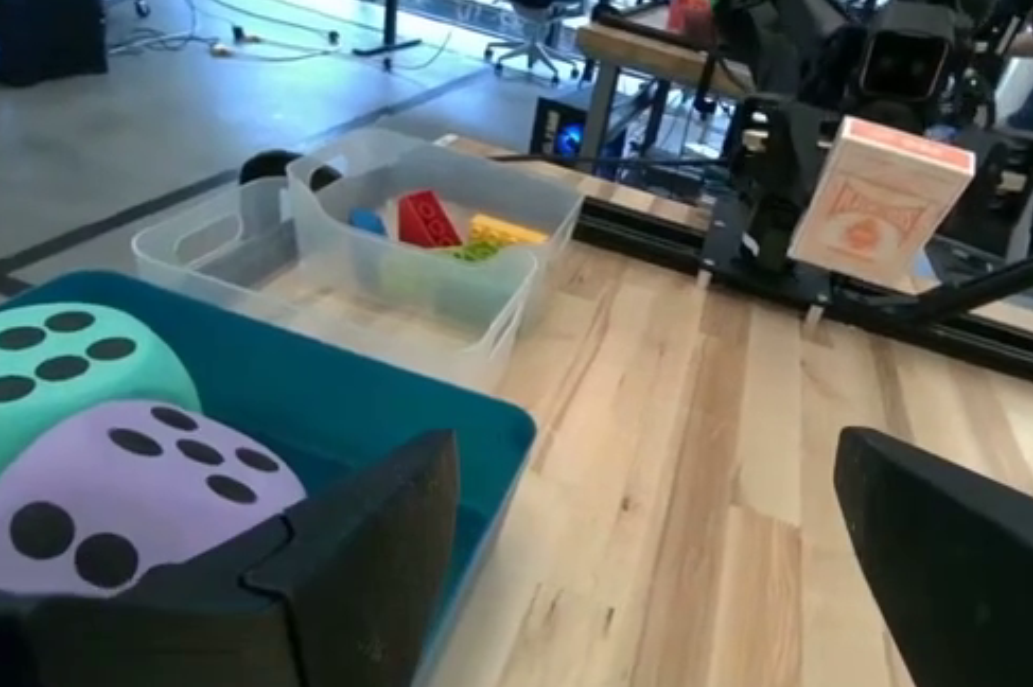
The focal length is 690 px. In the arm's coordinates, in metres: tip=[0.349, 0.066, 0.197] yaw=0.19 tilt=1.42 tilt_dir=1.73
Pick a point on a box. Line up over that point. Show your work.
Box: at (896, 177)
Where the gripper would land: below the picture
Offset right in the picture ≈ 0.144 m
Offset up in the picture ≈ 0.261 m
Picture right, in the arm's axes = (cos(yaw), sin(yaw)) = (cos(0.19), sin(0.19)) = (0.982, 0.189)
Picture up, in the arm's axes = (-sin(yaw), cos(yaw)) = (-0.189, 0.982)
Move = offset right * picture right + offset up * picture up = 0.144 * (0.982, 0.189) + 0.261 * (-0.189, 0.982) = (0.092, 0.284) m
Goal = tip + move = (0.349, 0.066) + (0.092, 0.284) = (0.441, 0.350) m
Length of the move = sqrt(0.092^2 + 0.284^2) = 0.299 m
Lined up already (within 0.02 m)? 0.299 >= 0.02, so no
